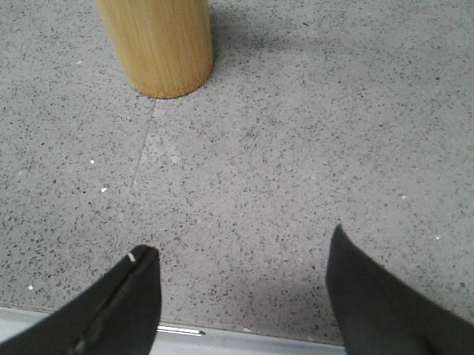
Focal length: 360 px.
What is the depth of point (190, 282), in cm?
24.2
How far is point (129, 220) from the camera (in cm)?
26.3
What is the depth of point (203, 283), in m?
0.242
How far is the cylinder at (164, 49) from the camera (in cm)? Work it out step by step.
Actual size ≈ 7.6 cm
Edges: (115, 49), (211, 49)
Size in pixels = 211 − 115 = 96 px
Distance from the camera = focal length × actual size / size in pixels = 360 × 7.6 / 96 = 28.5 cm
